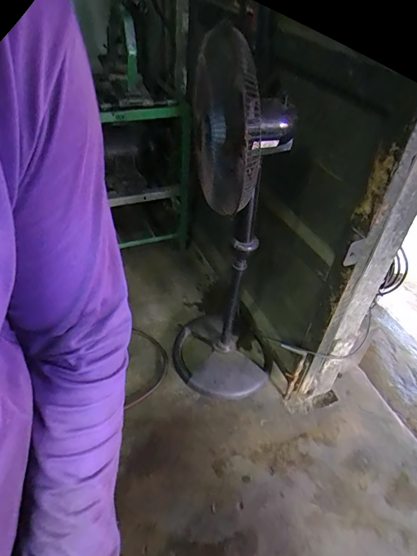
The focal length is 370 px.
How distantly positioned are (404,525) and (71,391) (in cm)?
128.3

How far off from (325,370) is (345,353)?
96mm

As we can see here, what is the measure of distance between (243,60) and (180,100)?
117.0cm

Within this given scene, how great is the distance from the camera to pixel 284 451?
4.217 feet

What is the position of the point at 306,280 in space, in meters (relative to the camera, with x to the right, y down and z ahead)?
(0.328, 0.009, 1.248)

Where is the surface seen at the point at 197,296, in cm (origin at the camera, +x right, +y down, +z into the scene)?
(-5.6, 9.1, 183.0)

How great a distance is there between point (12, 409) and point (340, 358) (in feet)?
4.03

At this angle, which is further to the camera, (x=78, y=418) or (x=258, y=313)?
(x=258, y=313)

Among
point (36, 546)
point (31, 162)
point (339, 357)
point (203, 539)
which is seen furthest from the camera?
point (339, 357)

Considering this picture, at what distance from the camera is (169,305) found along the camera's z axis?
1735 mm

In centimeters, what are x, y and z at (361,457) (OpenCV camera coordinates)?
(52.5, 61.5, 127.8)

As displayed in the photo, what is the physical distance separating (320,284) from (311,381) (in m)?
0.43

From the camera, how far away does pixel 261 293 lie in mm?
1600

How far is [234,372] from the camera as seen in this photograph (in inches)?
57.06

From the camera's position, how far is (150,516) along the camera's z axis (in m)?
1.13

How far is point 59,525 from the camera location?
30.4cm

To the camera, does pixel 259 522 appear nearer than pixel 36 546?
No

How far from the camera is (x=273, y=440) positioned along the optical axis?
1.31m

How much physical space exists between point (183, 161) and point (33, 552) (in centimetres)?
172.8

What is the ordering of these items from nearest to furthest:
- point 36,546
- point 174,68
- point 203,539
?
point 36,546, point 203,539, point 174,68

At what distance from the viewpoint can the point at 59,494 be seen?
0.31 meters

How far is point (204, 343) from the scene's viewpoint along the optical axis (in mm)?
1552

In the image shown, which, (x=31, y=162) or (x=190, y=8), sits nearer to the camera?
(x=31, y=162)
